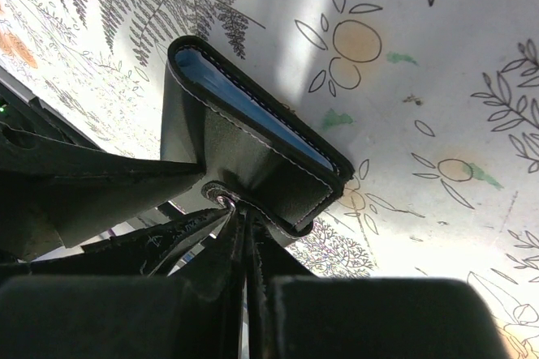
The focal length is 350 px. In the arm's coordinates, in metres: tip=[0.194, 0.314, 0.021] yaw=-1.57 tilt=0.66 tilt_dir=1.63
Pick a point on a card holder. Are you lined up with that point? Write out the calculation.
Card holder: at (230, 130)
Going straight down, the gripper lands at: (272, 186)
Offset right in the image ≈ -0.008 m
Offset up in the image ≈ 0.044 m
Image right, in the arm's axes = (cos(yaw), sin(yaw)) = (cos(-1.57), sin(-1.57)) = (0.001, -1.000)
Image up, in the arm's axes = (-sin(yaw), cos(yaw)) = (1.000, 0.001)
Move = offset right × image right + offset up × image up = -0.008 × (0.001, -1.000) + 0.044 × (1.000, 0.001) = (0.044, 0.008) m
New position = tip + move = (0.194, 0.314) + (0.044, 0.008) = (0.238, 0.322) m
Length of the move = √(0.044² + 0.008²) = 0.045 m
Lined up (within 0.02 m)? 0.045 ≥ 0.02, so no
